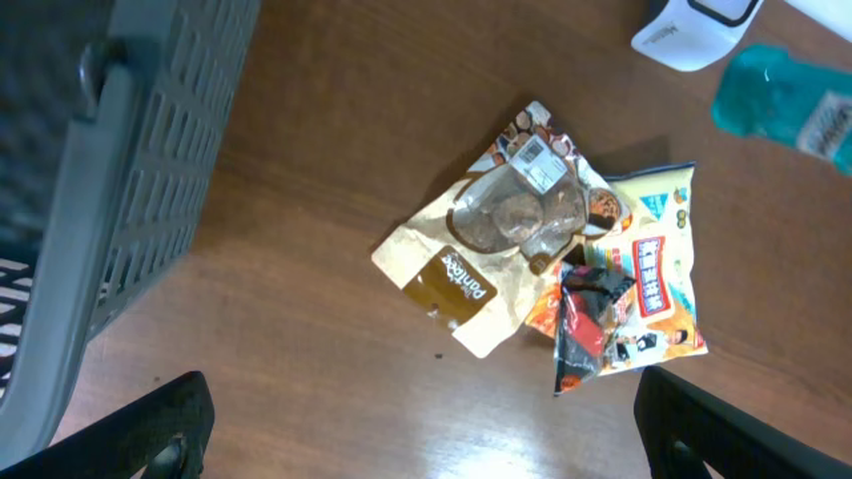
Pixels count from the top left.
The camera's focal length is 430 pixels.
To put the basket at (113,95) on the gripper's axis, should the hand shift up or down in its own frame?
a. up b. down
a

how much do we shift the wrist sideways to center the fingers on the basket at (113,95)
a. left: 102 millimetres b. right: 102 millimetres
a

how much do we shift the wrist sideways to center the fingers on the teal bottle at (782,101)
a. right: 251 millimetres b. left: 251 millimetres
a

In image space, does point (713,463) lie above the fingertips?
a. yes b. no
b

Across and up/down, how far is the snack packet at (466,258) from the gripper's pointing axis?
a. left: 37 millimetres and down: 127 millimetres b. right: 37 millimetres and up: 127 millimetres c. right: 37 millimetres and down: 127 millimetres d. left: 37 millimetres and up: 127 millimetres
c

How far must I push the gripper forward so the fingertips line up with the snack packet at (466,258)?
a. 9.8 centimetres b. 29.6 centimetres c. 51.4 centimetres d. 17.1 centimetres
b

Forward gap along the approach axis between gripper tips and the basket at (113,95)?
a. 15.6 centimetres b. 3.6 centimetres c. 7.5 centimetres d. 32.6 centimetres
c

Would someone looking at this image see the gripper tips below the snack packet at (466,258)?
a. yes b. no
a

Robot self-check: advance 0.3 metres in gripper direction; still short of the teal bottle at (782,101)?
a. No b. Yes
a

